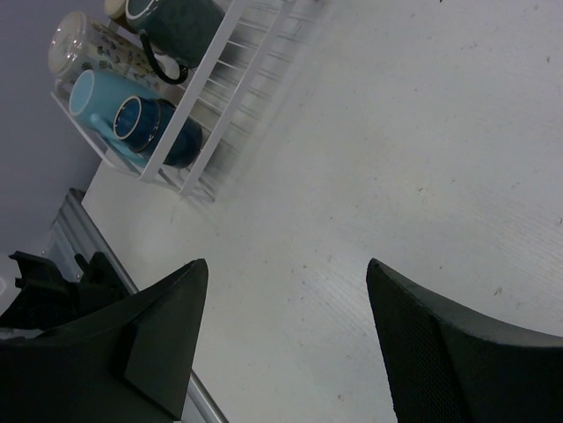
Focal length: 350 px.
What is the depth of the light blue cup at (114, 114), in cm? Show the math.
Actual size ≈ 7.4 cm
Edges: (104, 137), (130, 80)
Size in pixels = √((130 − 104)² + (137 − 80)²) = 63 px
Distance from the camera = focal length × actual size / size in pixels = 350 × 7.4 / 63 = 41.1 cm
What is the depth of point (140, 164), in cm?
39.4
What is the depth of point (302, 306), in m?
0.344
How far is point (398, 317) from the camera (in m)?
0.105
